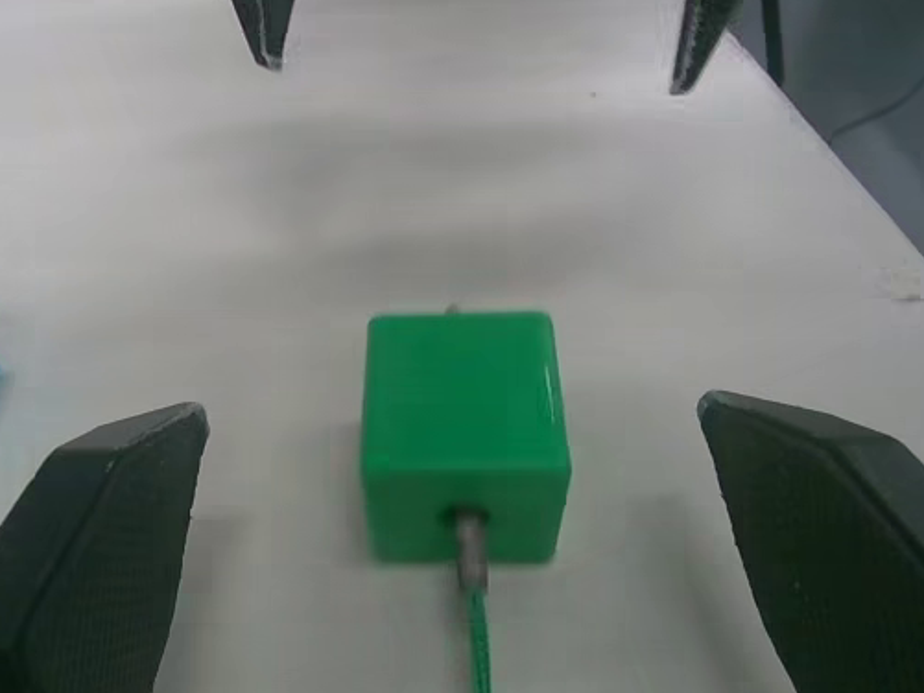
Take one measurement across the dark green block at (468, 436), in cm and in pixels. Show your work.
Physical size: about 2.7 cm
Endpoints: (364, 436), (565, 436)
Size in the image = 565 - 364 = 201 px
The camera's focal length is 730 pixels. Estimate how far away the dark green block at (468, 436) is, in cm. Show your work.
Depth = focal length * physical size / size in the image = 730 * 2.7 / 201 = 9.8 cm
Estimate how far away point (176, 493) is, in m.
0.088
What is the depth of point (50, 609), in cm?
5.8
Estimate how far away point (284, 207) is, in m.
0.175
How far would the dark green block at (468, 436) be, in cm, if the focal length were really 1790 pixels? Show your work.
Depth = focal length * physical size / size in the image = 1790 * 2.7 / 201 = 24.0 cm
